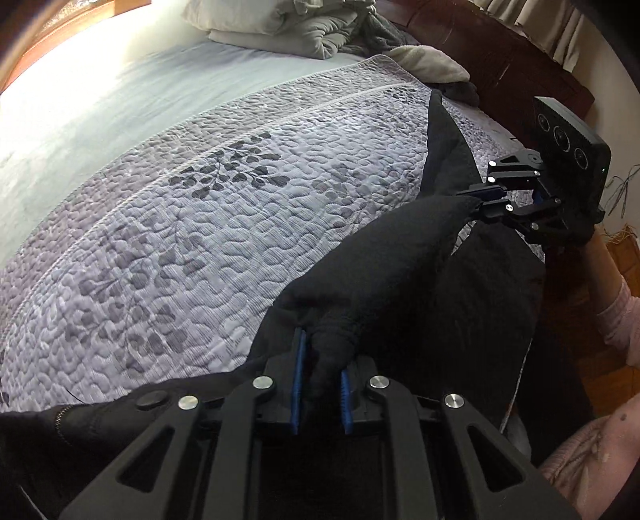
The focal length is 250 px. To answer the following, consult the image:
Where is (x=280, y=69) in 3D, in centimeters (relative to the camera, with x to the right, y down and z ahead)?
(-12.1, -62.7, 56.1)

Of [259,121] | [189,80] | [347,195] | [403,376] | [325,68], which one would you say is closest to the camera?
[403,376]

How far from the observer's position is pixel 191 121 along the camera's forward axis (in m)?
0.397

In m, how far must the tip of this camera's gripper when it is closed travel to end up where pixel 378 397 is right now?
0.062

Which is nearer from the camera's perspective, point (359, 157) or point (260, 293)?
point (260, 293)

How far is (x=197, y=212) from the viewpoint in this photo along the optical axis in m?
0.295

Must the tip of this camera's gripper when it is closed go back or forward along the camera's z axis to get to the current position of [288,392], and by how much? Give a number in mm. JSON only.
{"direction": "back", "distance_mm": 58}

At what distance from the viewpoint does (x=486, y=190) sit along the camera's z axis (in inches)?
8.92

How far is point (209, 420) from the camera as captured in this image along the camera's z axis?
60mm

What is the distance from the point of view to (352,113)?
0.474m

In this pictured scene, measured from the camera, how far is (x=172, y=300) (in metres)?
0.234

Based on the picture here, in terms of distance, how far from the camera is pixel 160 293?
0.770 ft

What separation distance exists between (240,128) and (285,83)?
260 mm

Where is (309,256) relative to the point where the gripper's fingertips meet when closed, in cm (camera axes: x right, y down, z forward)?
(-1.2, -5.3, 15.9)

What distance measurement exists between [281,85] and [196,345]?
63.5 centimetres

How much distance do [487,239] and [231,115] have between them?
55.1 cm

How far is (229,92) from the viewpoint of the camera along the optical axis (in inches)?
18.36

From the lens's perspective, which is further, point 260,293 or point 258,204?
point 258,204

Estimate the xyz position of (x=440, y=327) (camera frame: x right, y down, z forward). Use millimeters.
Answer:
(144, 66, 261)

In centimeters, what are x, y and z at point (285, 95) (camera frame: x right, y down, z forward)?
(-8.4, -42.9, 48.0)

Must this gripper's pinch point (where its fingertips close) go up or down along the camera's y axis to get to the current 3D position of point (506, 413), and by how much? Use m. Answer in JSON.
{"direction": "down", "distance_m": 0.170}

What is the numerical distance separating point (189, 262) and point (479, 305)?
0.377 meters

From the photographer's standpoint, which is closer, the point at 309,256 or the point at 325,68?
the point at 309,256

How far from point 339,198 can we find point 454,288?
0.669 ft

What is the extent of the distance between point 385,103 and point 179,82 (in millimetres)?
615

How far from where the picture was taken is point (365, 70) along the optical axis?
62.2cm

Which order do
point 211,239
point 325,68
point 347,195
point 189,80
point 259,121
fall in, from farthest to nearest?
point 325,68, point 189,80, point 259,121, point 347,195, point 211,239
